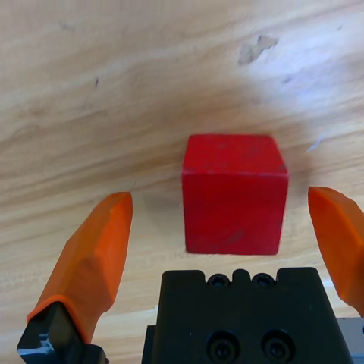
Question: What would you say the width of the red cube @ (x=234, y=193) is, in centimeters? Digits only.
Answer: 3.8

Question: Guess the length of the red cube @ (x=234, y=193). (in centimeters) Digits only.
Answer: 5.4

